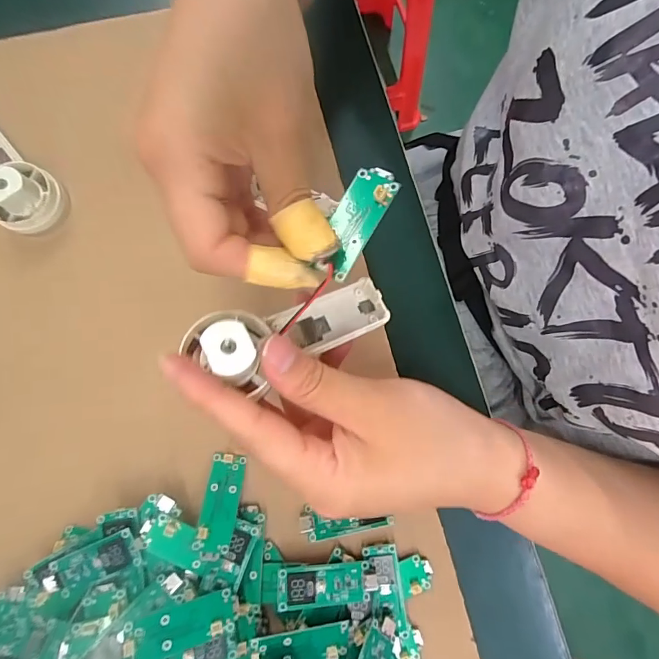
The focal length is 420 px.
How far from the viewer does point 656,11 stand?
13.7 cm

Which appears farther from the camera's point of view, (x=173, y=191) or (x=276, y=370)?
(x=276, y=370)

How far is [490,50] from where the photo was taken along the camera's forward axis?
109.9 centimetres

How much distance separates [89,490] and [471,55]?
51.23 inches

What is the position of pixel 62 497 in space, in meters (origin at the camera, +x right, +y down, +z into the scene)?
(-0.146, 0.091, 0.246)

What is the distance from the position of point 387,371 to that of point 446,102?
3.575 feet

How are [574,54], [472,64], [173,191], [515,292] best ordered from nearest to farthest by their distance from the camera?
[173,191]
[574,54]
[515,292]
[472,64]

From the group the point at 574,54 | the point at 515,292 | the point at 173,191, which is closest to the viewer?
the point at 173,191

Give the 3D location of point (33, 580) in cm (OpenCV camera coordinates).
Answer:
(-15.0, 12.6, 23.1)

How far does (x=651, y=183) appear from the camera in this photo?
0.154m

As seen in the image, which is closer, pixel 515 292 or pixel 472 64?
pixel 515 292

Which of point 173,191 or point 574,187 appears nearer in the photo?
point 173,191

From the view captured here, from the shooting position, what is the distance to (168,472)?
24.6cm

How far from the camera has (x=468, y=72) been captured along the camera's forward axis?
1.095 metres

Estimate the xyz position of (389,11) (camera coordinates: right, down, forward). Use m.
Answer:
(0.161, -0.845, 1.057)

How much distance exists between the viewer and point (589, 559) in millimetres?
210

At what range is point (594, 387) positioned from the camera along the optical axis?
0.199 meters

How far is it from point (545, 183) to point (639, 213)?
0.044m

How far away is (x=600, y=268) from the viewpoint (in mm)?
180

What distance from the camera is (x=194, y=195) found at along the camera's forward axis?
0.142 m

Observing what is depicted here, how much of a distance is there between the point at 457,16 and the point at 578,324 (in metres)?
1.195

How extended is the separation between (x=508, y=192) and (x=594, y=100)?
5.4 centimetres

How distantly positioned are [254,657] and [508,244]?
240 mm
